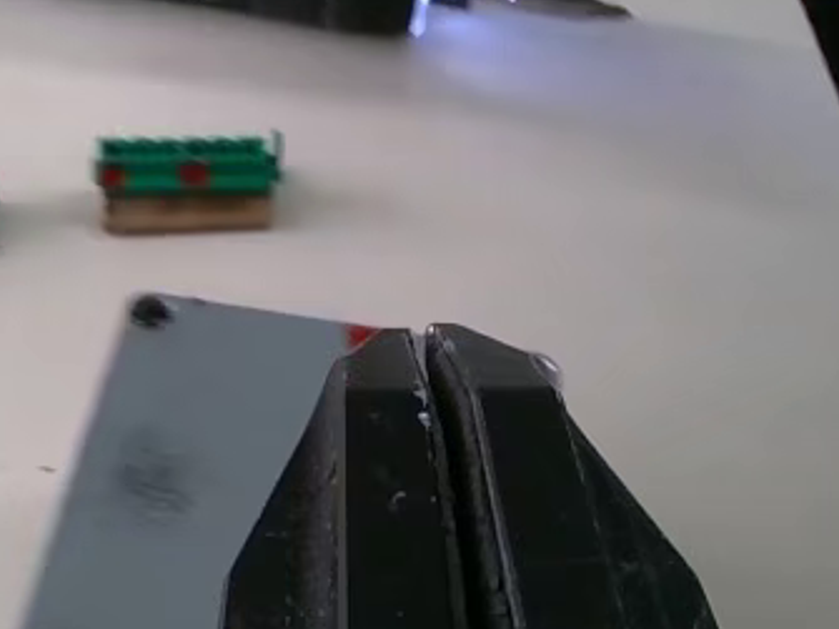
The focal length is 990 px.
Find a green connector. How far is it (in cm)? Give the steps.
Position in the image: (133, 166)
Opposite edges: (96, 167), (278, 163)
Size in the image = √((278 - 96)² + (167 - 163)²) = 182 px
Real size ≈ 4.7 cm
Distance = focal length · real size / size in the image = 990 · 4.7 / 182 = 25.6 cm
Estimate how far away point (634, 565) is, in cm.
6.5
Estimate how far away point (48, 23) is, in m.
0.313
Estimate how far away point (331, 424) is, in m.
0.075
